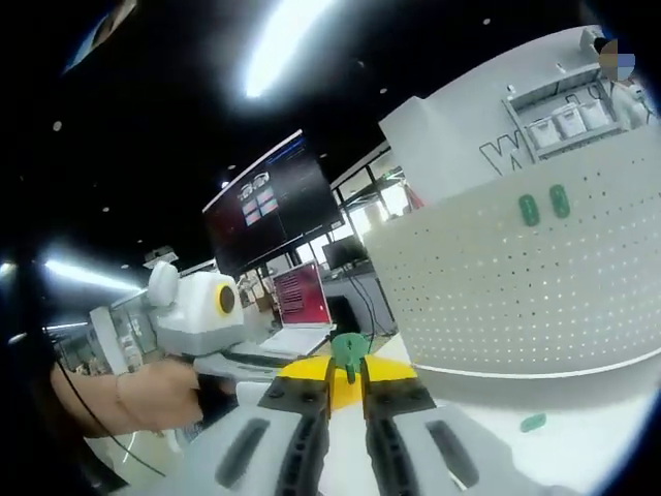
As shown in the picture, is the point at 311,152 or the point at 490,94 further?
the point at 490,94

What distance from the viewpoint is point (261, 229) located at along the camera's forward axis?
2.405 feet

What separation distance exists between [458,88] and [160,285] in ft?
10.409

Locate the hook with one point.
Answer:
(351, 353)

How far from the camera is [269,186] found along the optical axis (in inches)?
27.37

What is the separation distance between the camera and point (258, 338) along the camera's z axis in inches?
154.00

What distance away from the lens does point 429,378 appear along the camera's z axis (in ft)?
1.408

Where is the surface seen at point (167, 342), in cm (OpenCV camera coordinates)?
(-13.3, 6.7, 11.4)

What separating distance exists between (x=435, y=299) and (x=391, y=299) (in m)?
0.116

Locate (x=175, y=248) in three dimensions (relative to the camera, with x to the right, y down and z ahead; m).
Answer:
(-4.066, -0.133, 4.096)

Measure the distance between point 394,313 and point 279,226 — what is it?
459 millimetres

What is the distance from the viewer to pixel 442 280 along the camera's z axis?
0.367 meters

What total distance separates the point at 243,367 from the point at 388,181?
412.1cm

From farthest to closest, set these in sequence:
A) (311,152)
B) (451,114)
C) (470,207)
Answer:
(451,114) > (311,152) > (470,207)

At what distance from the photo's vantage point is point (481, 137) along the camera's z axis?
77.60 inches

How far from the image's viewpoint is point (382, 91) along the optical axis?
2.080 metres

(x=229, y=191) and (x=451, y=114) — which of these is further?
(x=451, y=114)

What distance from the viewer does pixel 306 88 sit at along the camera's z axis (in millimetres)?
1802
